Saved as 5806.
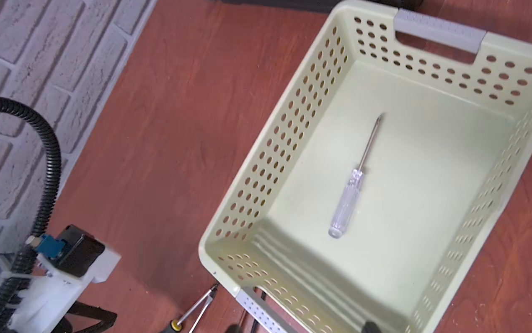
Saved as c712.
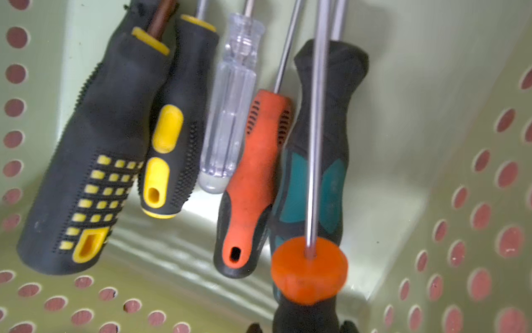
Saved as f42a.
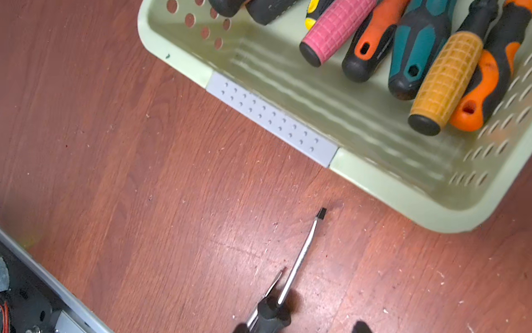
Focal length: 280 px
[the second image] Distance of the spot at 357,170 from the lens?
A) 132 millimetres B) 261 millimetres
A
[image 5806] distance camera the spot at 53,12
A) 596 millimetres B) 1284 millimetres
A
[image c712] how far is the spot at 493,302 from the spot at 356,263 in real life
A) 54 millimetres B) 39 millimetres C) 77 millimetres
C
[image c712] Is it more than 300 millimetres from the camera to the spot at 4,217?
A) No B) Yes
A
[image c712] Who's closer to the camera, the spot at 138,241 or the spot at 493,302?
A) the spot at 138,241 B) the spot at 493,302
B
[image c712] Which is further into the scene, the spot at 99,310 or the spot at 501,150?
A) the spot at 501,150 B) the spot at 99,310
B
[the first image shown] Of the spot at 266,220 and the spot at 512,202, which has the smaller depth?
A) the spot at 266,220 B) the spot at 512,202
B
